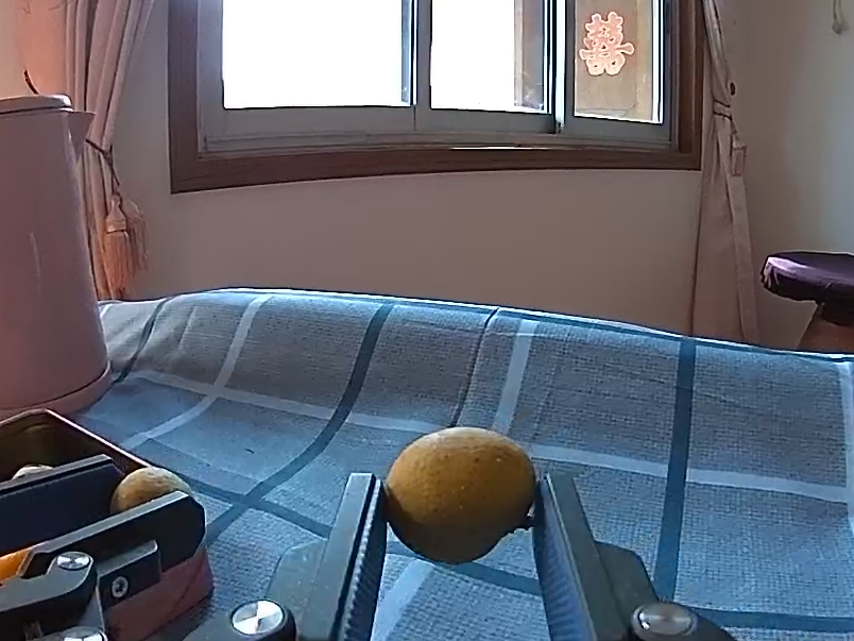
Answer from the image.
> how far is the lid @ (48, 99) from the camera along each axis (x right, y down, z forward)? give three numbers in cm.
(-28.2, -15.7, 37.0)
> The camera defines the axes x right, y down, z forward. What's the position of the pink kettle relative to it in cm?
(-30.8, 0.3, 37.9)
